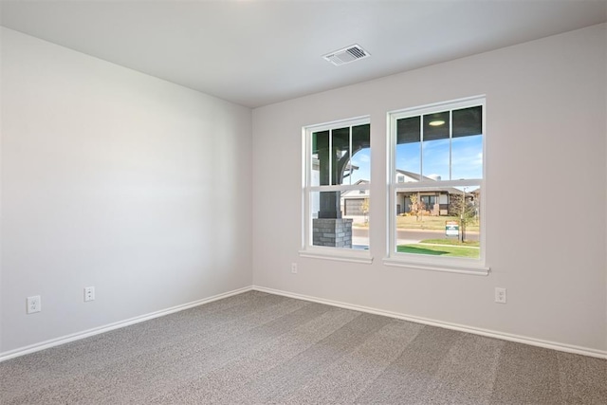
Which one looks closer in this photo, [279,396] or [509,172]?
[279,396]

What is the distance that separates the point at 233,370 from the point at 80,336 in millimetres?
1515

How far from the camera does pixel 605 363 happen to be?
95.3 inches

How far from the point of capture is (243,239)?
4.52 m

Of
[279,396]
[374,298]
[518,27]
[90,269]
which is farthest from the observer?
[374,298]

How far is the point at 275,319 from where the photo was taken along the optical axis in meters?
3.40

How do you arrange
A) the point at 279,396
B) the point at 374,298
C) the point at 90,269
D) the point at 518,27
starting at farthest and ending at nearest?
the point at 374,298, the point at 90,269, the point at 518,27, the point at 279,396

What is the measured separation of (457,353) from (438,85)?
7.53 feet

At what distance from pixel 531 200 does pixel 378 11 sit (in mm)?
1875

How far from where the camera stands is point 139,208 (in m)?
3.40

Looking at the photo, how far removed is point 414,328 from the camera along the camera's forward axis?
3.11 metres

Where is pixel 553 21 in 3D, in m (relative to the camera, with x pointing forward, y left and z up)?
(2.47, -1.77, 1.28)

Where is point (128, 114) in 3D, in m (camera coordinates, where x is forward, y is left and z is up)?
(3.30, 1.66, 0.84)

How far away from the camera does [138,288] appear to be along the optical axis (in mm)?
3375

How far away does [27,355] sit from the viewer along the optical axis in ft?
8.48

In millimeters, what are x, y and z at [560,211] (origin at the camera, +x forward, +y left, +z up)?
(2662, -1960, -72)

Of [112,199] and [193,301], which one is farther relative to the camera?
[193,301]

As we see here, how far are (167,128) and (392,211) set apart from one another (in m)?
2.49

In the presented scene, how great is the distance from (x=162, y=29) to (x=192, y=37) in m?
0.22

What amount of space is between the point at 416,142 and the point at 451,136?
33 centimetres

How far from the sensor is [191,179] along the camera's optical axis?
153 inches

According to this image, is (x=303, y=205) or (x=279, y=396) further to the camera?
(x=303, y=205)

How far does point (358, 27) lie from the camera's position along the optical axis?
255cm
